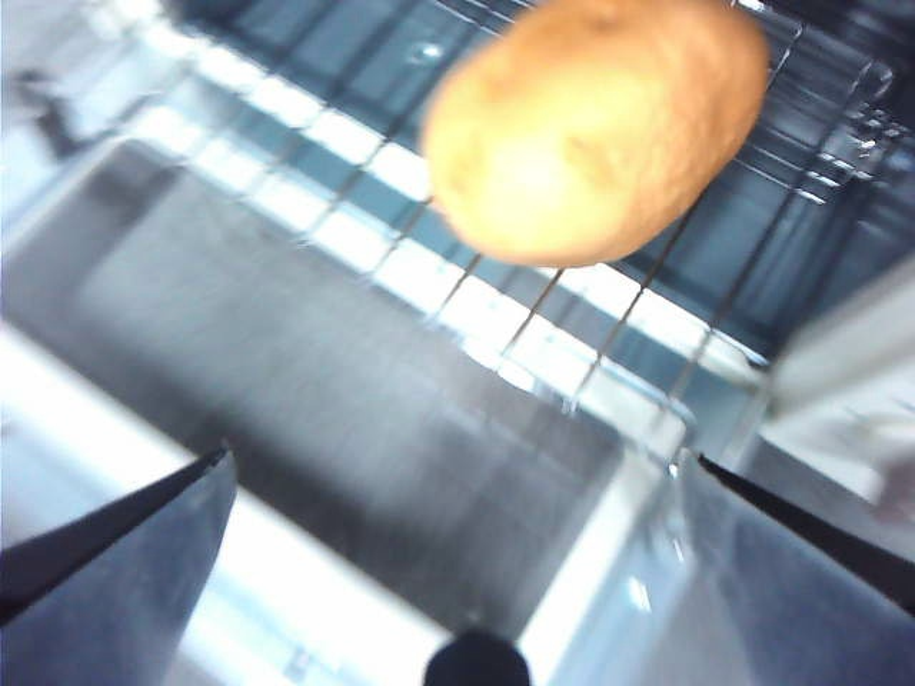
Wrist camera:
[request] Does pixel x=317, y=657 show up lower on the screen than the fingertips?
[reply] Yes.
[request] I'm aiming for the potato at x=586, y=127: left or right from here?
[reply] Confirmed: right.
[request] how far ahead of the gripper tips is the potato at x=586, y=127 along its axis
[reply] Close to 4.8 centimeters.
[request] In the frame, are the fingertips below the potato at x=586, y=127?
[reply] Yes.
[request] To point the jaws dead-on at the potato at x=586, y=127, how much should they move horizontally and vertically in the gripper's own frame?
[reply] It's 2.9 centimeters right and 6.4 centimeters up.
